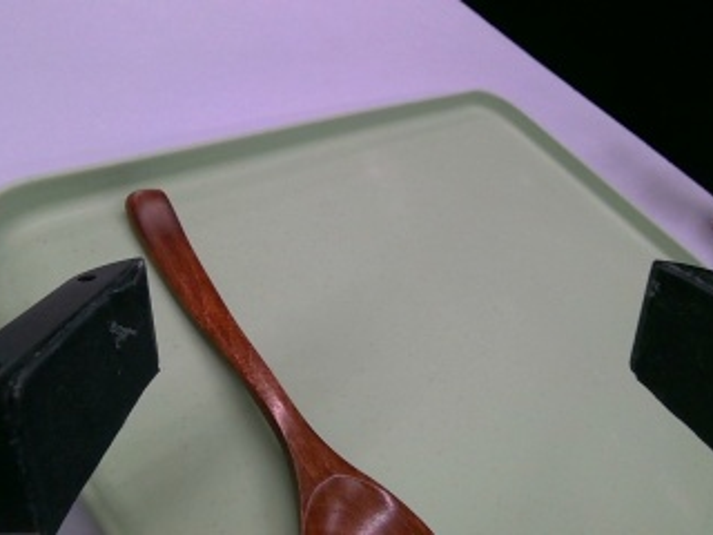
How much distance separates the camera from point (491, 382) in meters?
0.202

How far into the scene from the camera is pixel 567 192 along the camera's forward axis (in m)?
0.353

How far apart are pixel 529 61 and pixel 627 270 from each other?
1.044 ft

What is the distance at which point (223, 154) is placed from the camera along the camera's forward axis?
21.2cm

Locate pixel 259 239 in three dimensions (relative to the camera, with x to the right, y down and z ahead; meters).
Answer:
(-0.040, -0.011, 0.197)

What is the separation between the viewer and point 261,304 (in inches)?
6.98

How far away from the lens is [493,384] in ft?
0.662

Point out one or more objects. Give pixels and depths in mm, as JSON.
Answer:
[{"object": "handle", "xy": [206, 302], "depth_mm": 160}]

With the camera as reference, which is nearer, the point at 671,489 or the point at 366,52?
the point at 671,489

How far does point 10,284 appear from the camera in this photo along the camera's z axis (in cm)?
14.1

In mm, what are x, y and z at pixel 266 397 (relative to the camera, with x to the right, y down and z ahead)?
(-28, 40, 149)

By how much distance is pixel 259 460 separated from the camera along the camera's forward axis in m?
0.142

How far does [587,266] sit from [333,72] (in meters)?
0.205

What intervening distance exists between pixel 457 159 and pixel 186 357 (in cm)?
22.5

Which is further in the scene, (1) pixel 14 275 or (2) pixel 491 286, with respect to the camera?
(2) pixel 491 286

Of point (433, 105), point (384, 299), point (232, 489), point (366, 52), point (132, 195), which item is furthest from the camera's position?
point (366, 52)

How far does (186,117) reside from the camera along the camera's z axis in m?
0.230

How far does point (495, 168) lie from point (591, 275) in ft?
0.304
